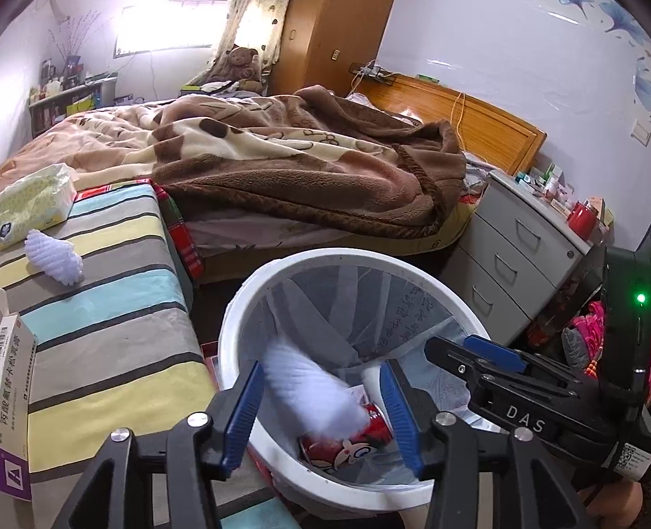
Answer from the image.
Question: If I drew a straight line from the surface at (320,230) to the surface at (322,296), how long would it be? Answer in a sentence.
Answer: A string stretched from the surface at (320,230) to the surface at (322,296) would measure 269 mm.

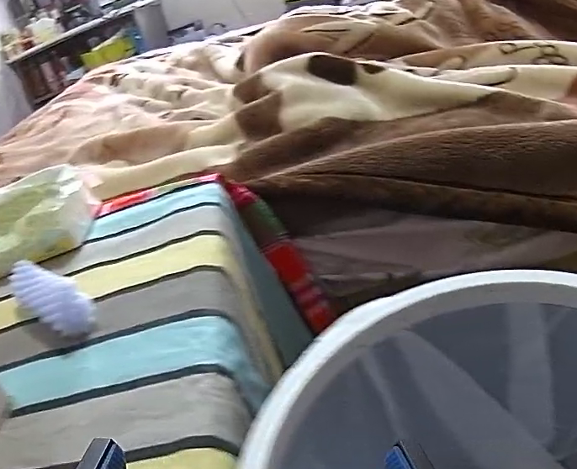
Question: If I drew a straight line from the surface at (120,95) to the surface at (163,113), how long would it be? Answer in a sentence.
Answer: A string stretched from the surface at (120,95) to the surface at (163,113) would measure 343 mm.

